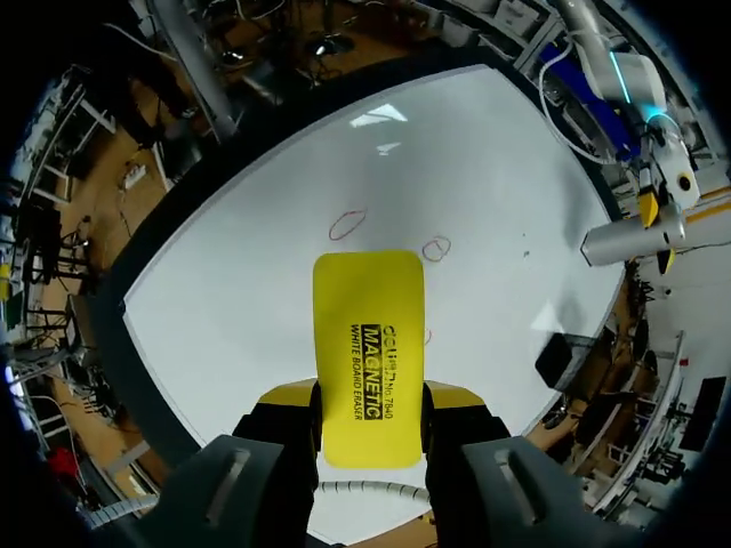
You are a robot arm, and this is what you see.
What's the range from the camera to the point at (314,222)?
(A) 5.5 inches
(B) 10.8 inches
B
What distance is the eraser at (367,344) from the camera at?
(A) 0.4 inches
(B) 3.6 inches
(C) 1.8 inches
(D) 0.8 inches
B
What's the depth to the point at (412,172)?
(A) 5.8 inches
(B) 22.4 inches
(C) 11.4 inches
(D) 43.9 inches
C
Please tell me the depth of the point at (223,211) as seen from the camera.
(A) 10.4 inches
(B) 21.3 inches
A
